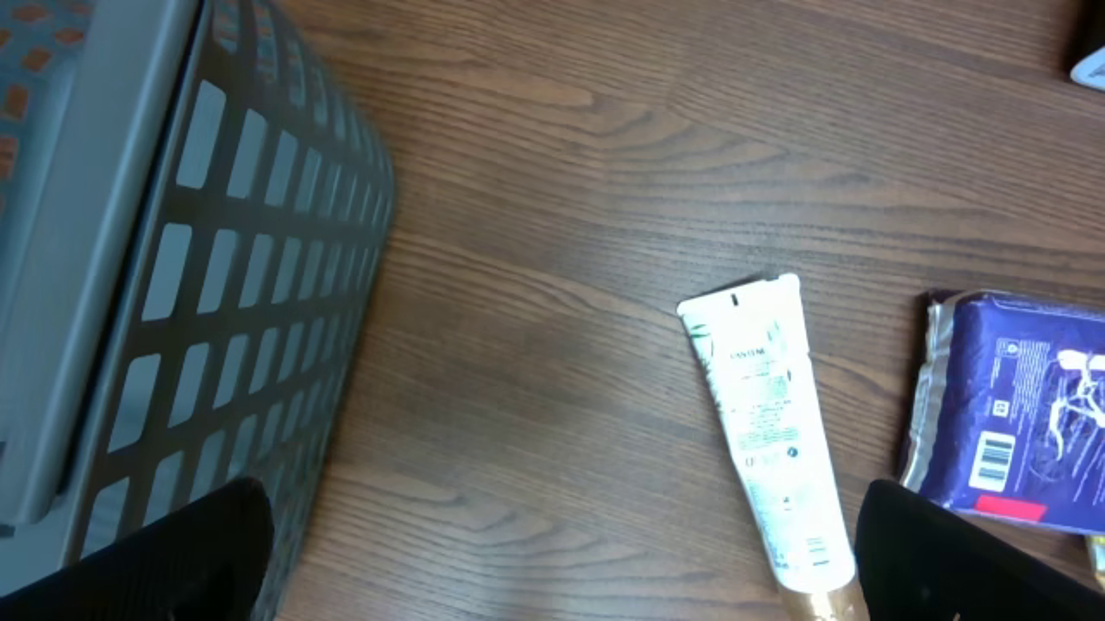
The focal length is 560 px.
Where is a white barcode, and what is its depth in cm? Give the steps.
Pixel: (995, 442)
Edge pixels: (986, 488), (999, 433)
Apparent size = sqrt((999 - 986)^2 + (488 - 433)^2) = 57 px
Actual size ≈ 3.3 cm
Depth = focal length * actual size / apparent size = 560 * 3.3 / 57 = 32.4 cm
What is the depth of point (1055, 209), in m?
0.360
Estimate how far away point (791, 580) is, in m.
0.340
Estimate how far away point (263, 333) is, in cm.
20.9
